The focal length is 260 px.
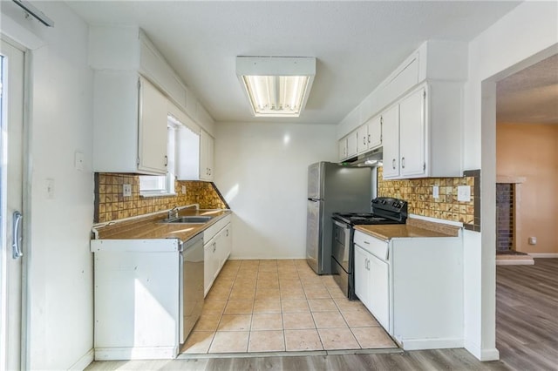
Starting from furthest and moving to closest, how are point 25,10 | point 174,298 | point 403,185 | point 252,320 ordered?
1. point 403,185
2. point 252,320
3. point 174,298
4. point 25,10

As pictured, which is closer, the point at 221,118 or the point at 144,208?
the point at 144,208

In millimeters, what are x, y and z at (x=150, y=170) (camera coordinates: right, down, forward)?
(-1020, -121, 2057)

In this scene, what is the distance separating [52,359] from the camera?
1.53m

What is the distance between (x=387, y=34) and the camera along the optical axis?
6.09 ft

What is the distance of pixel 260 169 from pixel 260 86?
197 cm

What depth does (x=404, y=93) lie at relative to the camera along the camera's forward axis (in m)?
2.29

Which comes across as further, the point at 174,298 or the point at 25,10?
the point at 174,298

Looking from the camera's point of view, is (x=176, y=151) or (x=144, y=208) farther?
(x=176, y=151)

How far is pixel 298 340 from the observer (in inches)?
83.7

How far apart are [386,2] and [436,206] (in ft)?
5.79

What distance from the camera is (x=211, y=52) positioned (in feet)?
6.99

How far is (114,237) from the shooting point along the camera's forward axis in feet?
6.48

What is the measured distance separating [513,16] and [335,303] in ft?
9.00

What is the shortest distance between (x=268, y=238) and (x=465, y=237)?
293cm

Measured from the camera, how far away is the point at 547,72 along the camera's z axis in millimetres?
2506

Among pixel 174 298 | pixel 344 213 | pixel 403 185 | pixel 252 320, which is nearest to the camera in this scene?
pixel 174 298

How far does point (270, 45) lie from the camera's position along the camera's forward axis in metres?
2.02

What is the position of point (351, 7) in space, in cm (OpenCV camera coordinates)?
(44, -108, 158)

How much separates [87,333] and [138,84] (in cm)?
180

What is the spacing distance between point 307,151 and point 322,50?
2.45 metres

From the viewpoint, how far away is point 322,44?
6.58 feet

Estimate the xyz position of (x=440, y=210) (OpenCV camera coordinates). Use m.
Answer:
(1.46, 0.22, 2.34)
